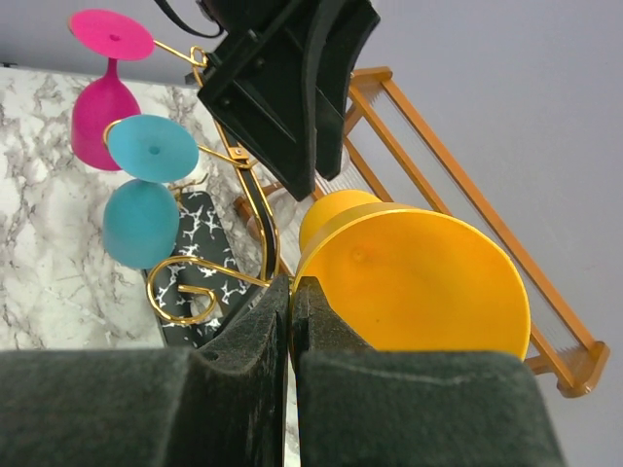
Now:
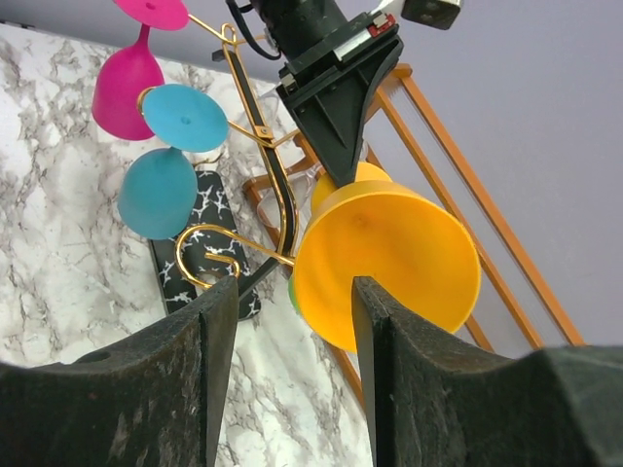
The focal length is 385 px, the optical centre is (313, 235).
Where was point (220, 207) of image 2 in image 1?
[212, 227]
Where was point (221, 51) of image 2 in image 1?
[192, 74]
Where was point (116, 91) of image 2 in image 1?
[91, 125]
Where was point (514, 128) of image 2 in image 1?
[503, 122]
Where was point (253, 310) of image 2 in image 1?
hidden
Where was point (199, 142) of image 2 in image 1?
[168, 171]
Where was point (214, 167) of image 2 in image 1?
[204, 187]
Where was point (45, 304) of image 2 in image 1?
[40, 341]
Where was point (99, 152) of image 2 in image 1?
[87, 183]
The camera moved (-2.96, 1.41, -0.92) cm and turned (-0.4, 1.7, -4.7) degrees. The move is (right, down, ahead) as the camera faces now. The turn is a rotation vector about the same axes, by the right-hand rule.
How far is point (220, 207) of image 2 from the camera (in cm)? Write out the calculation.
Same point in image 1: (212, 227)
Lens distortion: small
With the camera's turn undone = (212, 227) rotated by (0.4, -1.7, 4.7) degrees = (201, 215)
Disparity in x = 201 - 220 = -19 px
Pixels from centre = 201 - 313 = -112 px
Depth = (focal length * move right - pixels from centre * move ahead) / disparity = (385 * (-2.96) - (-112) * (-0.92)) / (-19) = (-1139.6 - 103.04) / (-19) = -1242.64 / (-19) = 65.4 cm
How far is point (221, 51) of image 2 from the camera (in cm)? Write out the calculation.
Same point in image 1: (192, 74)
Lens distortion: small
With the camera's turn undone = (192, 74) rotated by (0.4, -1.7, 4.7) degrees = (193, 59)
Disparity in x = 193 - 221 = -28 px
Pixels from centre = 193 - 313 = -120 px
Depth = (focal length * move right - pixels from centre * move ahead) / disparity = (385 * (-2.96) - (-120) * (-0.92)) / (-28) = (-1139.6 - 110.4) / (-28) = -1250 / (-28) = 44.6 cm
